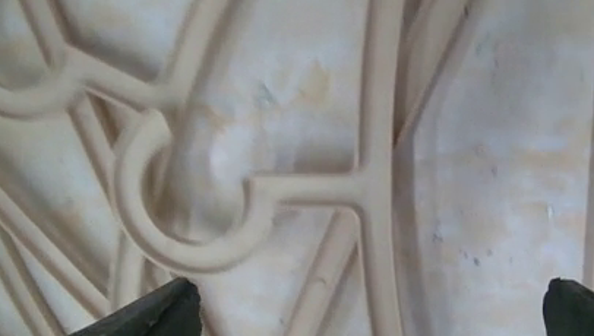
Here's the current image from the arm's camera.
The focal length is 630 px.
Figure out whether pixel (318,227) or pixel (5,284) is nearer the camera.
pixel (318,227)
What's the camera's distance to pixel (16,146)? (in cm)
35.9
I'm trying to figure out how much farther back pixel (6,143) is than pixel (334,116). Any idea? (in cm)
7.3
